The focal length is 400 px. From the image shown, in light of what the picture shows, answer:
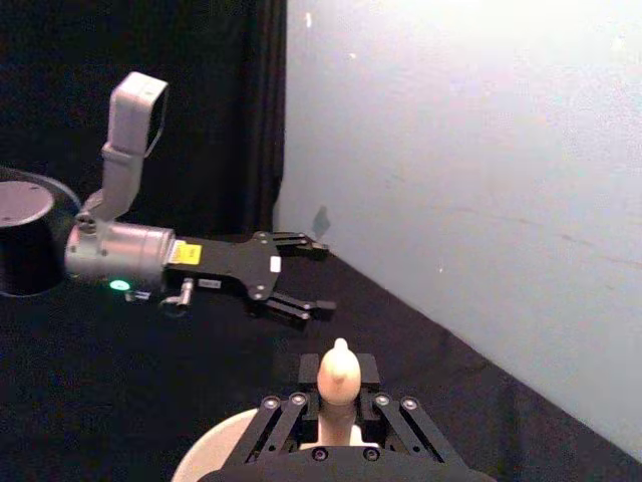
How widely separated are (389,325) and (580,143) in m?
0.311

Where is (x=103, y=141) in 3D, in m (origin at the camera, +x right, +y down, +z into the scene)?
(-0.458, -0.214, 0.836)

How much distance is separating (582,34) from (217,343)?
50.1 cm

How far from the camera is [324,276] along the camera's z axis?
0.688 m

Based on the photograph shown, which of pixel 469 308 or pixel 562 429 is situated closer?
pixel 562 429

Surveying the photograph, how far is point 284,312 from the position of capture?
32.9cm

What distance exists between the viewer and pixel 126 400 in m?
0.362

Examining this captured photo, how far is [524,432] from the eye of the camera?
1.230 ft

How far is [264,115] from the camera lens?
938 millimetres

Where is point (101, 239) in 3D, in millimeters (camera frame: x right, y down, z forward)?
(-175, -1, 317)

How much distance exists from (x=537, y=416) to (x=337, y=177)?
51.8 centimetres

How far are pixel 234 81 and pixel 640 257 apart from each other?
84.7 cm

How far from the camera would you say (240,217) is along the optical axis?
1.016m

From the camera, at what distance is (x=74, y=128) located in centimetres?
80.3

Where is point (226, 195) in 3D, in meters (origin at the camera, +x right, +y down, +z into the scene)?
(-0.234, -0.117, 1.001)

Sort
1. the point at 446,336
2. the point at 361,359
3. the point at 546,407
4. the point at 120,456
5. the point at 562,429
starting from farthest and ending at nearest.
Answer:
the point at 446,336, the point at 546,407, the point at 562,429, the point at 120,456, the point at 361,359

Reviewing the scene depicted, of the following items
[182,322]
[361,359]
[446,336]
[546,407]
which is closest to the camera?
[361,359]

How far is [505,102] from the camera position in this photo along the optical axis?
17.96 inches

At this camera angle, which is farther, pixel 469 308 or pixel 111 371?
pixel 469 308

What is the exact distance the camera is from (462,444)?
35.5 centimetres

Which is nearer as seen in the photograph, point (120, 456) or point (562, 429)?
point (120, 456)

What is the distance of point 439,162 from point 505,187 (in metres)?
0.108

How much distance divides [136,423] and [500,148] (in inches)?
18.77
